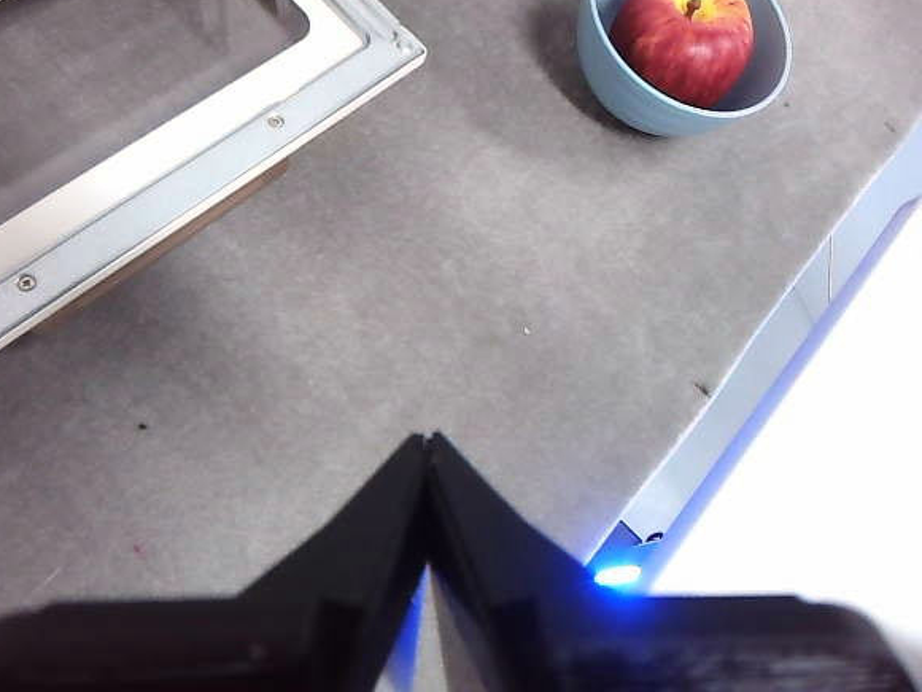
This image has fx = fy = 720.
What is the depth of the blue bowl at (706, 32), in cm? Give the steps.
Real size: about 11.7 cm
Edges: (577, 32), (789, 32)
Size in pixels = 789 - 577 = 212 px
Distance = focal length * real size / size in pixels = 720 * 11.7 / 212 = 39.7 cm
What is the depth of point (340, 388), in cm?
33.4
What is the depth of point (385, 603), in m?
0.08
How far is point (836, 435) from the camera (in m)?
0.40
